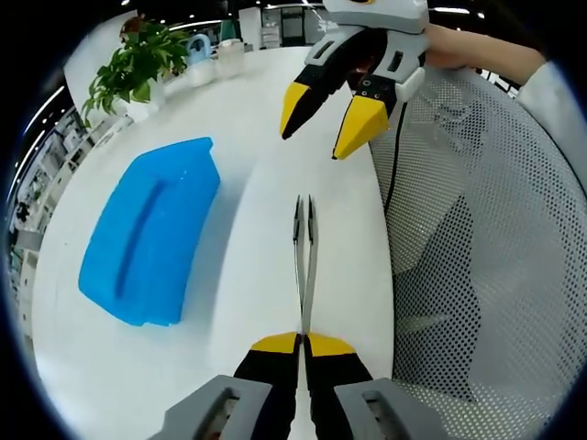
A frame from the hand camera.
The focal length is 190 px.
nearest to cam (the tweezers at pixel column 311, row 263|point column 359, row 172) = the tweezers at pixel column 311, row 263
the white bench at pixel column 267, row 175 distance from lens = 19.3cm
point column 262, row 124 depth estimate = 24.6cm
